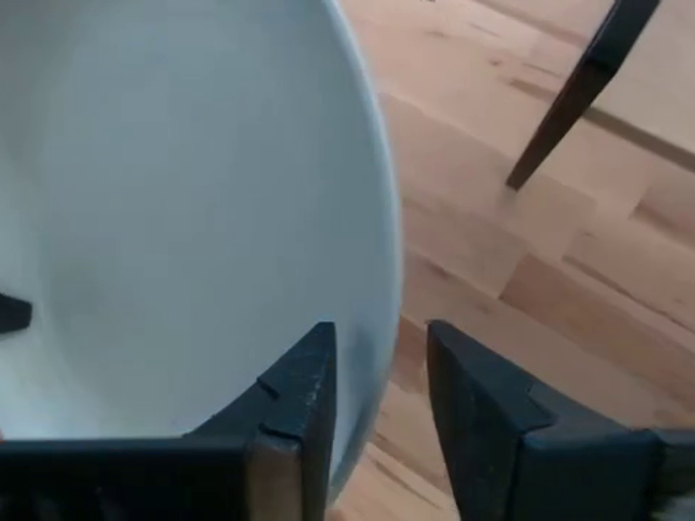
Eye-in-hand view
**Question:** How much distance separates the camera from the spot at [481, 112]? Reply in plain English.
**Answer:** About 337 millimetres from the camera.

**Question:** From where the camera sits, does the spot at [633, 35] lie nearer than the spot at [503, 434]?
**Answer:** no

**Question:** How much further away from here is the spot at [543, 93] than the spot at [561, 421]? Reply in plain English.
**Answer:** About 266 millimetres further away.

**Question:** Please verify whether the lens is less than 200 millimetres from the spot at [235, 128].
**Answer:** yes

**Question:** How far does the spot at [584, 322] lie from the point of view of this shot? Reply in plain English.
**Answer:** About 314 millimetres from the camera.

